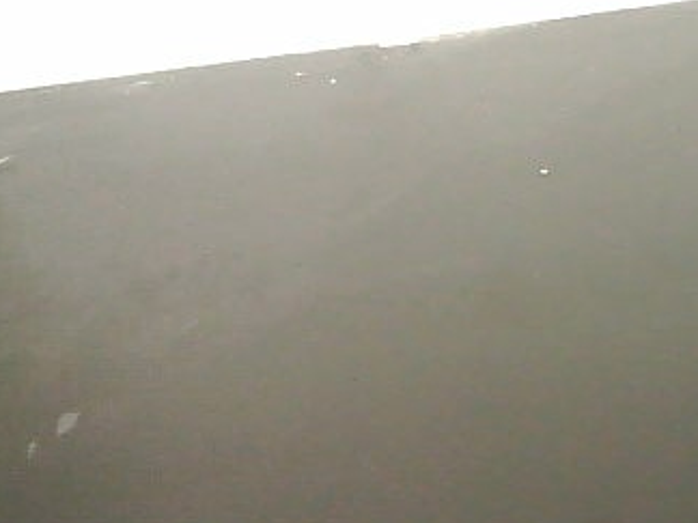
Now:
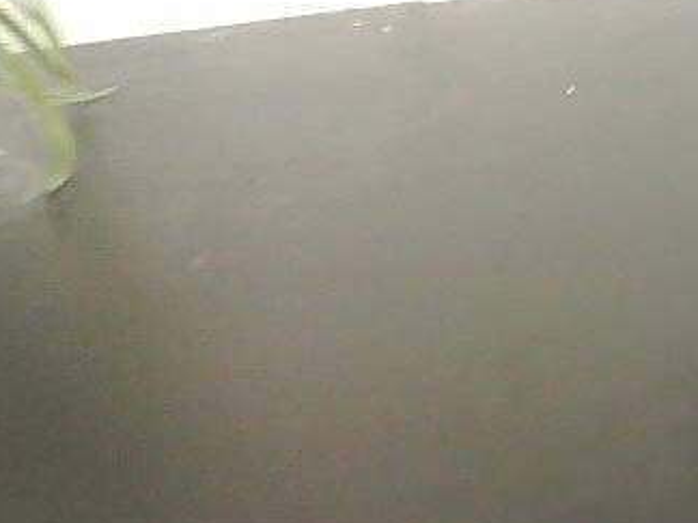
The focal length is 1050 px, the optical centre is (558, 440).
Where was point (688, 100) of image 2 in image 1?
[685, 188]
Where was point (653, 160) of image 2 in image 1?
[647, 277]
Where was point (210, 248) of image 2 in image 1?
[89, 398]
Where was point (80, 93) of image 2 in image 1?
out of view
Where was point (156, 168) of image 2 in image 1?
[41, 273]
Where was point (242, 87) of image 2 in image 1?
[157, 157]
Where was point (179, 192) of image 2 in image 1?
[64, 309]
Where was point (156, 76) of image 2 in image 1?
[60, 140]
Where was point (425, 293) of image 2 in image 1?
[356, 483]
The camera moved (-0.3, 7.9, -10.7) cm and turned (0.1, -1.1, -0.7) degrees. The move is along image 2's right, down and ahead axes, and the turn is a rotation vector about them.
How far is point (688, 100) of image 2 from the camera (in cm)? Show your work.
In image 1: (685, 188)
Lens distortion: small
Without the rotation = (685, 188) rotated by (-0.1, 1.1, 0.7) degrees = (709, 191)
Disparity in y = 191 - 100 = 91 px
Pixels from centre = 191 - 440 = -249 px
Depth = (focal length * move down - pixels from centre * move ahead) / disparity = (1050 * 7.9 - (-249) * (-10.7)) / 91 = (8295 - 2664.3) / 91 = 5630.7 / 91 = 61.9 cm
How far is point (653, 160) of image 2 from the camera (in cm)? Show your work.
In image 1: (647, 277)
Lens distortion: small
Without the rotation = (647, 277) rotated by (-0.1, 1.1, 0.7) degrees = (669, 280)
Disparity in y = 280 - 160 = 120 px
Pixels from centre = 280 - 440 = -160 px
Depth = (focal length * move down - pixels from centre * move ahead) / disparity = (1050 * 7.9 - (-160) * (-10.7)) / 120 = (8295 - 1712) / 120 = 6583 / 120 = 54.9 cm
